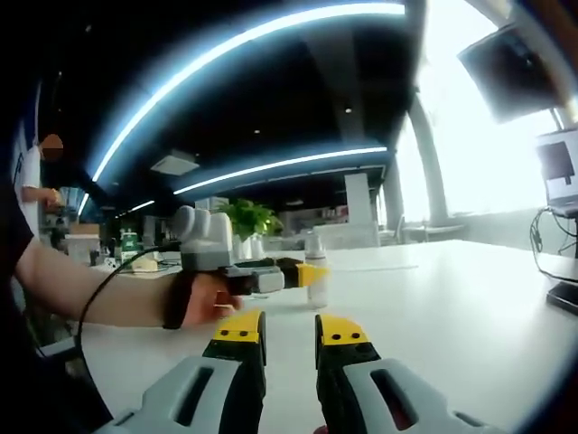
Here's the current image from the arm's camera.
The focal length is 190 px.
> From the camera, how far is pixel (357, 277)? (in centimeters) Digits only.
45.6
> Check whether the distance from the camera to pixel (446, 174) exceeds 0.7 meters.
Yes.
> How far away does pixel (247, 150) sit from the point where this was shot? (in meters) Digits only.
3.430
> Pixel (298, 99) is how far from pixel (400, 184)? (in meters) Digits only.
2.726
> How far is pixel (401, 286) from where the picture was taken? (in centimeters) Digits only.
33.5
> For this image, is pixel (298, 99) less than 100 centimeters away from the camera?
No.
